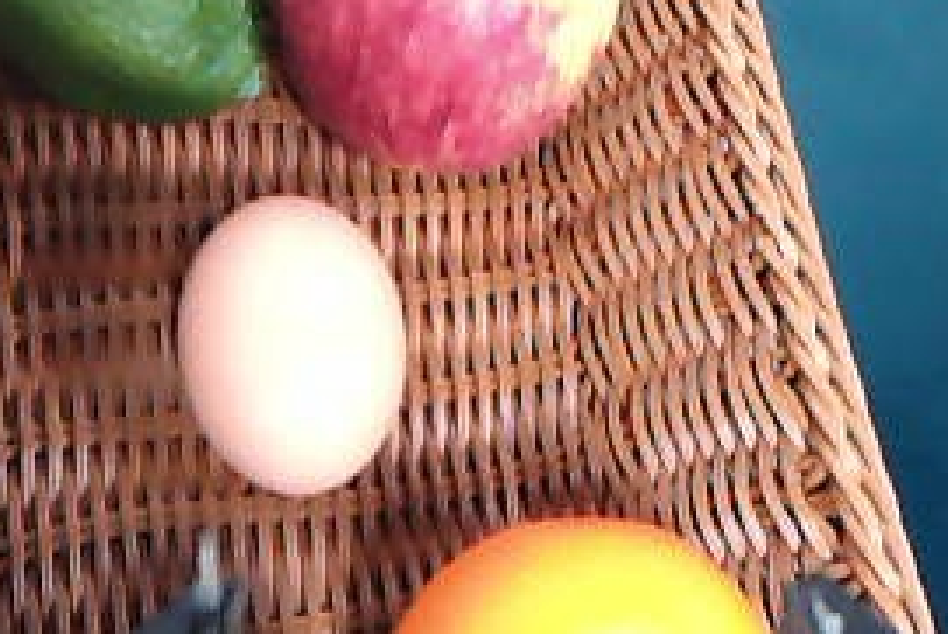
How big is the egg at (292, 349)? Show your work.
Actual span: about 5.8 cm
Opposite edges: (292, 197), (292, 495)
Span in pixels = 495 - 197 = 298 px
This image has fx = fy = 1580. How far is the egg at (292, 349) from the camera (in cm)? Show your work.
Distance = focal length * actual span / span in pixels = 1580 * 5.8 / 298 = 30.8 cm
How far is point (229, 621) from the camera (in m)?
0.128
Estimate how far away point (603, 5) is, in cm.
32.2
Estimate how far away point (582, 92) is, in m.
0.365
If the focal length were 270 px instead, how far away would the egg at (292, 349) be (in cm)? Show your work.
Distance = focal length * actual span / span in pixels = 270 * 5.8 / 298 = 5.3 cm
